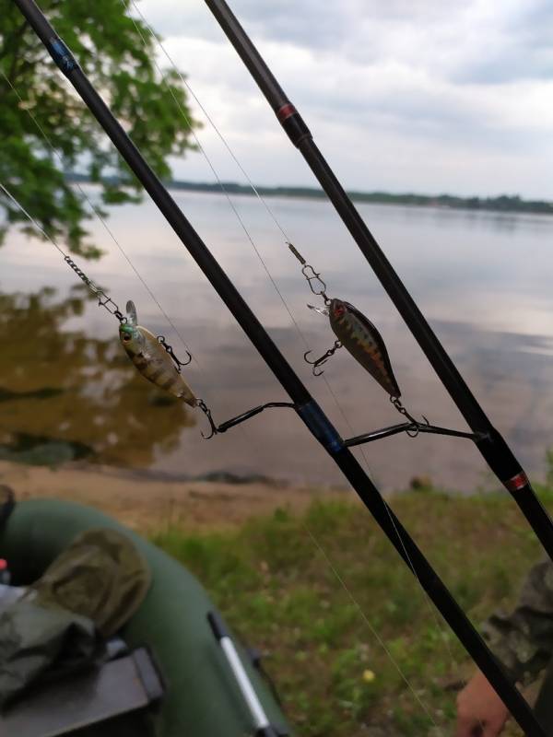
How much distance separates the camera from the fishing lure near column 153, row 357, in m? 0.398 metres
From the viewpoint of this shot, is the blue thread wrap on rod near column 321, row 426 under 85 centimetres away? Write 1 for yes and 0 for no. 1
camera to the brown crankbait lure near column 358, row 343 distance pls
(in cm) 39.1 centimetres
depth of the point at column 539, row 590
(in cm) 51.6 centimetres
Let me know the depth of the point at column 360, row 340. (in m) 0.391 metres
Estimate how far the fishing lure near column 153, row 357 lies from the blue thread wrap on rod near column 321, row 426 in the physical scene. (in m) 0.076 metres
